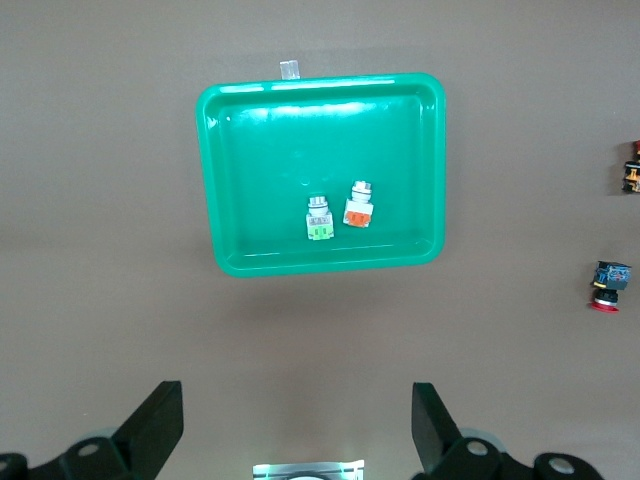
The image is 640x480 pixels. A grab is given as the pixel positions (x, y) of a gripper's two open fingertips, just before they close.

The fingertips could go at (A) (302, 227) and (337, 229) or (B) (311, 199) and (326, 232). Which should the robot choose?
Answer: A

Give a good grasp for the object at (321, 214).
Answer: [[300, 217], [337, 215]]

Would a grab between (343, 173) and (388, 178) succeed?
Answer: No

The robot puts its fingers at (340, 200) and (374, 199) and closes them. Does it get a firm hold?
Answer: Yes

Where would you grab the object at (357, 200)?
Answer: [[339, 198], [377, 206]]

